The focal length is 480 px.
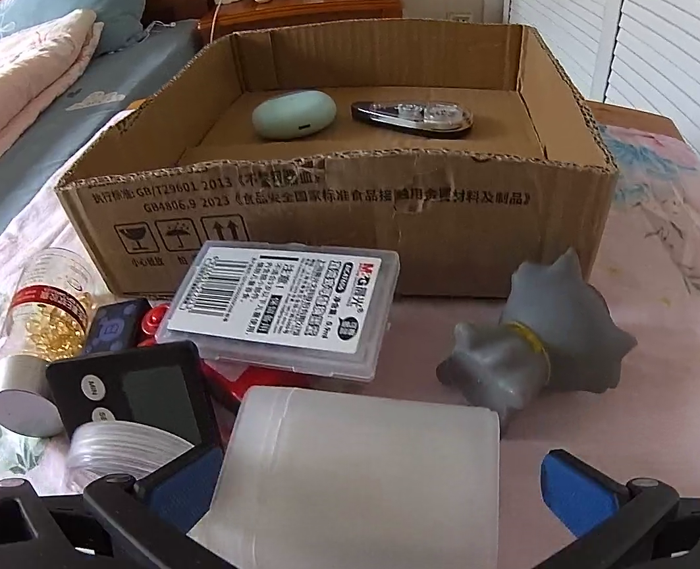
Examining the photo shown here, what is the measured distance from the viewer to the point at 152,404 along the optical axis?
0.17 meters

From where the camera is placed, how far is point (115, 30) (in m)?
0.97

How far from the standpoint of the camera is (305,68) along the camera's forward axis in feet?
1.29

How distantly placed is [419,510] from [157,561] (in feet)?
0.27

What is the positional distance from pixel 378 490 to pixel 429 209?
11.0cm

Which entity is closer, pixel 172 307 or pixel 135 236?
pixel 172 307

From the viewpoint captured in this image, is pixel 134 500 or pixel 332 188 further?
pixel 332 188

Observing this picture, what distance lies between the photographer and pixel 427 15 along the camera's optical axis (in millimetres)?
1342

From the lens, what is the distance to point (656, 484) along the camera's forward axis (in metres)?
0.08

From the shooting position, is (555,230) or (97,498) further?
(555,230)

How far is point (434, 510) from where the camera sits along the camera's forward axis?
12.1 centimetres

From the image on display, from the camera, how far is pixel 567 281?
178mm

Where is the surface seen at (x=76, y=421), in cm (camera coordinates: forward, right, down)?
(17.3, -11.3, 5.3)

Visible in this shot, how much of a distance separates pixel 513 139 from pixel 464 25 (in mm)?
120

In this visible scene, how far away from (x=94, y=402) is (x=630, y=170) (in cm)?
35.0

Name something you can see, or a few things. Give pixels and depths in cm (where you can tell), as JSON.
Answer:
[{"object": "clear pen-lead case", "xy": [290, 304]}, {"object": "open cardboard box", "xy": [336, 202], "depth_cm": 19.5}, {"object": "frosted white bottle", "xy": [363, 492], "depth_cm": 12.7}, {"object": "correction tape dispenser", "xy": [412, 118], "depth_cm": 32.0}, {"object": "black timer", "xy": [139, 390], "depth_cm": 17.2}, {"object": "mint oval case", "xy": [294, 114], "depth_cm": 31.8}]

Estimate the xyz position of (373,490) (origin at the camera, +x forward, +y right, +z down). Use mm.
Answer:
(127, 6, 57)

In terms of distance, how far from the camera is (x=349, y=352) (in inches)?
6.44
